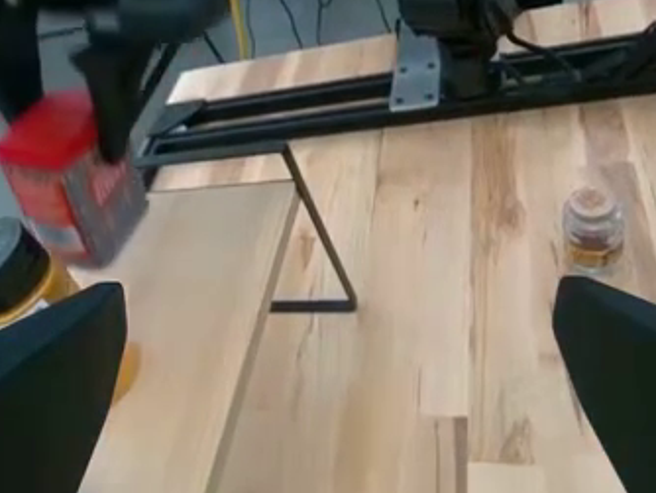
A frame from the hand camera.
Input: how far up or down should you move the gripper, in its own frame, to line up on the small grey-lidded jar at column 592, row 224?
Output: 0.121 meters down.
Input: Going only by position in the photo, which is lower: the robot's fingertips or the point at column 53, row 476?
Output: The point at column 53, row 476.
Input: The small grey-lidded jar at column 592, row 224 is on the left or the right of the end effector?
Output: Right.
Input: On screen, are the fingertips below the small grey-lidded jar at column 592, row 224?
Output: Yes.
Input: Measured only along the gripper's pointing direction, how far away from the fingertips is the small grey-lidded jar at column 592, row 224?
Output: 0.336 meters.
